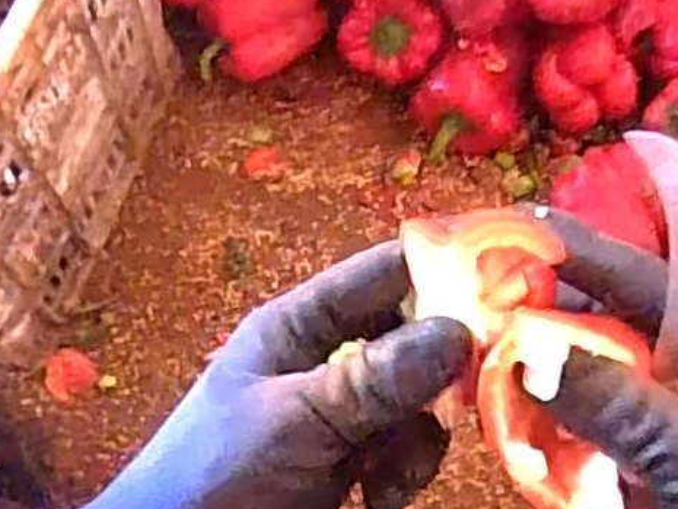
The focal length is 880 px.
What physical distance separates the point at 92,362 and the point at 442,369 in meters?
0.519

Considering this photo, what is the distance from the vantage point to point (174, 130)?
836 mm

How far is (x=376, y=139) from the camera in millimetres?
843

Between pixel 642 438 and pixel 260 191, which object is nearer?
pixel 642 438

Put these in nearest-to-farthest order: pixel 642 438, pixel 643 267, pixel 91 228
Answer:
pixel 642 438, pixel 643 267, pixel 91 228

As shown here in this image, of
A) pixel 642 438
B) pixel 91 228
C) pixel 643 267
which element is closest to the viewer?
pixel 642 438

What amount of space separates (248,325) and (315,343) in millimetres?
25

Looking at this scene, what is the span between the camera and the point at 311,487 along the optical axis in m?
0.294

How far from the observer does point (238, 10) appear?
2.685 ft

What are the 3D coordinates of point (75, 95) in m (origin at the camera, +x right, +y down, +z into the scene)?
(-0.190, -0.114, 0.637)

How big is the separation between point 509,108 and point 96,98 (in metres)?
0.358

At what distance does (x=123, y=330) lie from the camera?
760 millimetres

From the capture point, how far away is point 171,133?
83.4cm

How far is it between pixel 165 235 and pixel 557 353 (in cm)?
56.7

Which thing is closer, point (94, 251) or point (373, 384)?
point (373, 384)

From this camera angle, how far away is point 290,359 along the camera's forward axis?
309 millimetres

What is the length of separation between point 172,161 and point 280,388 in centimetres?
56.9

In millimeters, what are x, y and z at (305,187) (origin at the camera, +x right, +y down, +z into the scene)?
(-31, -62, 814)

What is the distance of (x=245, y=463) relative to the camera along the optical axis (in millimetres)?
281

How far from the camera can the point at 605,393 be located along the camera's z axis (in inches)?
10.75

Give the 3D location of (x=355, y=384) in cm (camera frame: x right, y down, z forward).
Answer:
(0.5, 4.2, 28.5)

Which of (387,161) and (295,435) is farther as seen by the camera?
(387,161)

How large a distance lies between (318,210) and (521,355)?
549 millimetres
